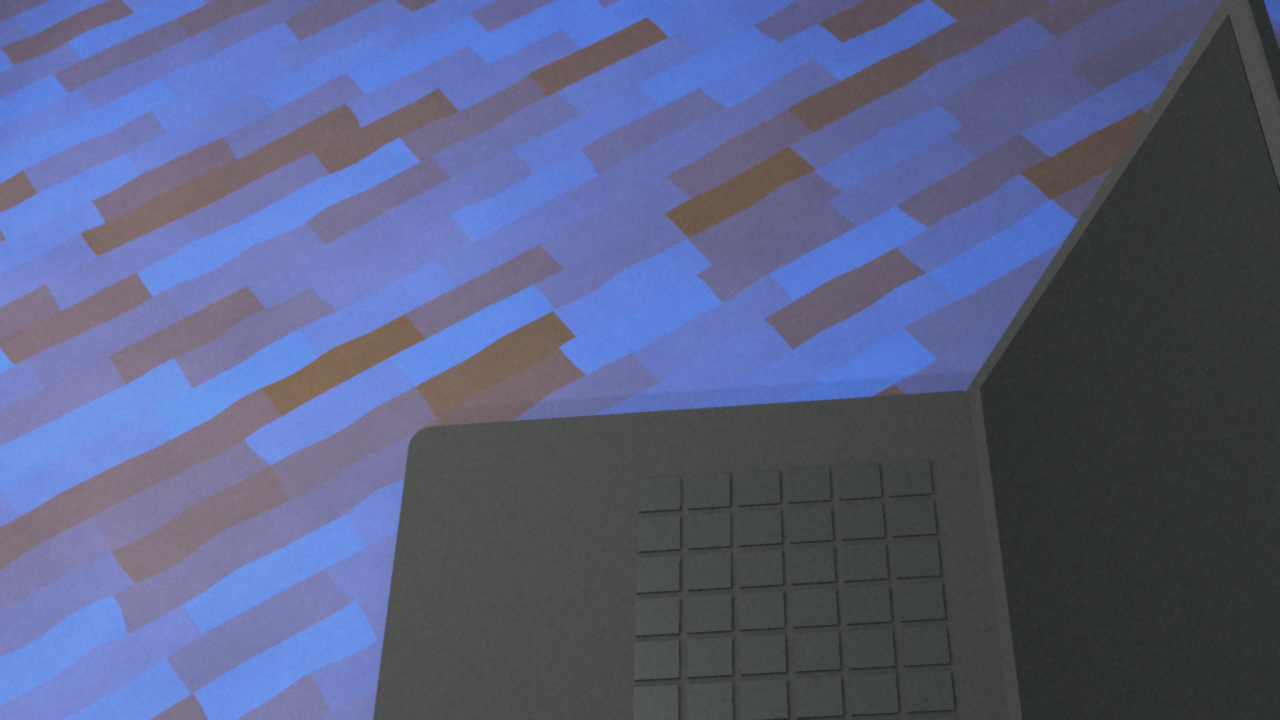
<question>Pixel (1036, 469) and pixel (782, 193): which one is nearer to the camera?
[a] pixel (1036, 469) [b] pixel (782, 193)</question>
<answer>a</answer>
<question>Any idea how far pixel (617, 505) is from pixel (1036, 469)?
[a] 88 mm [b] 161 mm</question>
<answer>b</answer>
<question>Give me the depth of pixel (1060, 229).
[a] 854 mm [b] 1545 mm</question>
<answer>a</answer>
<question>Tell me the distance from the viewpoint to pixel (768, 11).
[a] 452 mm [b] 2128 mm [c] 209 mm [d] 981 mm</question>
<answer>d</answer>
